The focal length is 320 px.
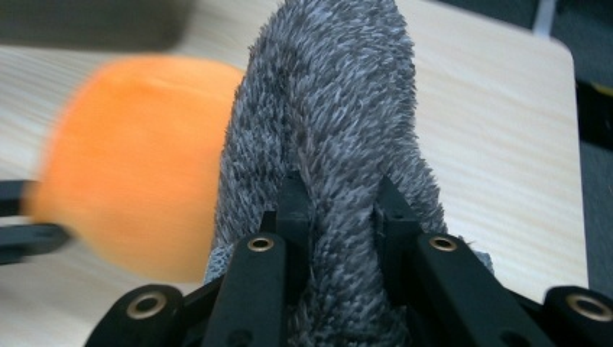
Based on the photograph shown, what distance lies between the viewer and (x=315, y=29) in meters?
0.087

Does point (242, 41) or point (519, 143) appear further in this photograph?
point (242, 41)

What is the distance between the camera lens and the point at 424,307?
0.213 ft

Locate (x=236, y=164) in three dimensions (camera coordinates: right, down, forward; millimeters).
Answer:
(-21, -3, 94)

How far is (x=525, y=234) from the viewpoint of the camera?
0.233 metres

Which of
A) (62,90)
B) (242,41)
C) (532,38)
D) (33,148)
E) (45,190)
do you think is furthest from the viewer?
(532,38)

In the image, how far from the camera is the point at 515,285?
21.4cm

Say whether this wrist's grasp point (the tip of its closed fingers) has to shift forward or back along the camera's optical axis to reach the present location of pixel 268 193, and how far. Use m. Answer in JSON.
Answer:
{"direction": "back", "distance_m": 0.020}

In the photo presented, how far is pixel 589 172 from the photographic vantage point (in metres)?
1.090

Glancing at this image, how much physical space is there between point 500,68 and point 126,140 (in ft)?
1.165

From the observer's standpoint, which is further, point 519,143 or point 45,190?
point 519,143

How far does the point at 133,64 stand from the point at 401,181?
0.143 metres

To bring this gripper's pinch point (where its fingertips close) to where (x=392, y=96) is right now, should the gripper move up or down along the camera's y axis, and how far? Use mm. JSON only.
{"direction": "up", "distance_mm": 28}

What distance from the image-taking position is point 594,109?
1243 millimetres

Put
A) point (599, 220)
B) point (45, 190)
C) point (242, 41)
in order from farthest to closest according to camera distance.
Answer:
point (599, 220) → point (242, 41) → point (45, 190)

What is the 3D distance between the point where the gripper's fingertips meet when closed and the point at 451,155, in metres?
0.192

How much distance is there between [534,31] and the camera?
143.6cm

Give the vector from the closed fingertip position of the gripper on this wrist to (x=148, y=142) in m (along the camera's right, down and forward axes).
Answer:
(-0.083, -0.021, 0.036)

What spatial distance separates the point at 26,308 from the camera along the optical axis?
18.3cm

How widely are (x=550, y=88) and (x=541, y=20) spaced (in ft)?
5.193

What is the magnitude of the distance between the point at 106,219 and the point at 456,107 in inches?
11.37

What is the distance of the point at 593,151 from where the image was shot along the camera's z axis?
1.141m

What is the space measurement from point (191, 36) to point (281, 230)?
29.8cm

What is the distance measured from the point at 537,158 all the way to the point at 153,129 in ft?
0.983

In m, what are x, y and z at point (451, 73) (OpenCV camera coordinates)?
(0.148, -0.102, 0.318)

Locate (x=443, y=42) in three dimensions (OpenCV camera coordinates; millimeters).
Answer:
(150, -143, 343)
